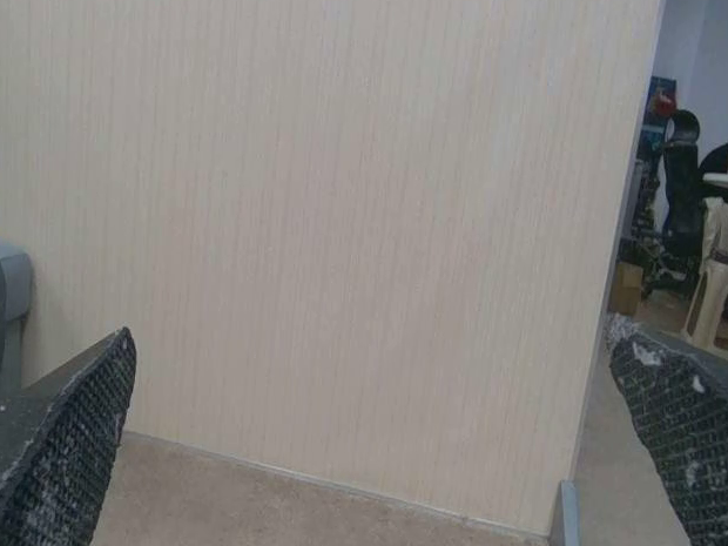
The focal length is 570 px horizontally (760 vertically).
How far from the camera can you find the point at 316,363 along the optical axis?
1059mm

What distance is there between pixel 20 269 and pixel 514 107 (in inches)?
36.58

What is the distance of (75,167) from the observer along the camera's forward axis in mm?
1041

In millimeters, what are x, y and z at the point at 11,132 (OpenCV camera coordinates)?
(-664, -199, 1044)

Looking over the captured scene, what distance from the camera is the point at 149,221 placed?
1043 mm

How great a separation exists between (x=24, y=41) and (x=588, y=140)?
37.77 inches

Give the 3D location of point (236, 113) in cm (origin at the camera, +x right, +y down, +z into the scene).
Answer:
(-21.6, -19.9, 96.8)

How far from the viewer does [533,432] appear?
1.03 metres

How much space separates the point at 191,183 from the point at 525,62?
570 millimetres

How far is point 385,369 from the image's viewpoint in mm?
1043

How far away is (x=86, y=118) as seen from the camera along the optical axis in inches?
39.94

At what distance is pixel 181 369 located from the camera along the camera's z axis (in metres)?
1.11

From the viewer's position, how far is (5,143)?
1.05m

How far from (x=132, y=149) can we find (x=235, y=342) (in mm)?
322

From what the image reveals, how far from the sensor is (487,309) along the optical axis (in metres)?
0.99

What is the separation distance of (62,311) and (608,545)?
111.7 centimetres

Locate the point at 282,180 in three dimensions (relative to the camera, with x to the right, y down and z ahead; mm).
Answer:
(-142, -116, 986)

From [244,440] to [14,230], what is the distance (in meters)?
0.55
